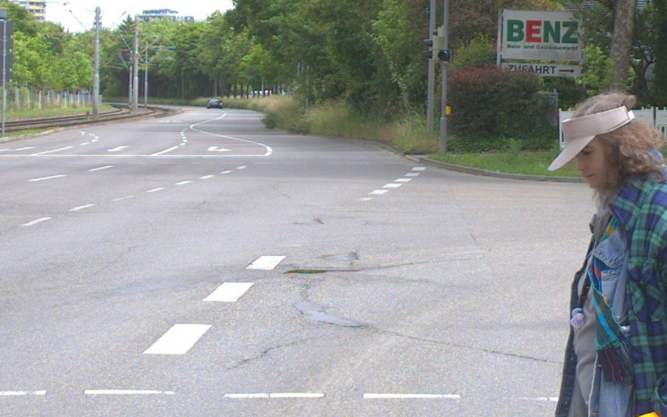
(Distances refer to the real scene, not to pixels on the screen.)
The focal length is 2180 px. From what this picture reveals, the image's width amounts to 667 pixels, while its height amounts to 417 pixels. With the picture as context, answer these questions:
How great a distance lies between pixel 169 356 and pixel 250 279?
5.11 m

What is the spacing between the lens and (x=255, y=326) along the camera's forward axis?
1427cm

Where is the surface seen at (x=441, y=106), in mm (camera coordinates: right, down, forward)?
(3086, -2894, 62229)

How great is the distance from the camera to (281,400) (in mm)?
11190

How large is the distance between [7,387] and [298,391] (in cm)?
150

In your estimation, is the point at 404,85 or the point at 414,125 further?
the point at 404,85

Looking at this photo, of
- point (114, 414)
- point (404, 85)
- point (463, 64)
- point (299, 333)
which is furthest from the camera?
point (404, 85)

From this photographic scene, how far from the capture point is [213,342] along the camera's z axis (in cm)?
1345

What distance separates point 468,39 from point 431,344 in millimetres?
45366

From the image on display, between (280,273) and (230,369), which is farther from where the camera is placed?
(280,273)

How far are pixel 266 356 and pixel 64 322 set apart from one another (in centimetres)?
208

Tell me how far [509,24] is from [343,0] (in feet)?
42.7

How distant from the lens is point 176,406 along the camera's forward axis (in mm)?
10991

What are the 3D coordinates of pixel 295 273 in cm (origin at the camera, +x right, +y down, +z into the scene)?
(-32, 55, 1847)

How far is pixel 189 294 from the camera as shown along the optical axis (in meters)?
16.4

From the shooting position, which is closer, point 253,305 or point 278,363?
point 278,363

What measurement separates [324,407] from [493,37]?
149 ft

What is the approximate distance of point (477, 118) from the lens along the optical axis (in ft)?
175

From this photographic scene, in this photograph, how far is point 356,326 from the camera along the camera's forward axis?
47.6ft

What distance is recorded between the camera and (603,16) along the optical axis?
180ft

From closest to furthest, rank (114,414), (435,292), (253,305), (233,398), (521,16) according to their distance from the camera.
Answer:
(114,414), (233,398), (253,305), (435,292), (521,16)

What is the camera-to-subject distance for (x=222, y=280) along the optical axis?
17796mm

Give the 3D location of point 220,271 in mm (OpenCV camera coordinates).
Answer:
(-935, 521, 18270)
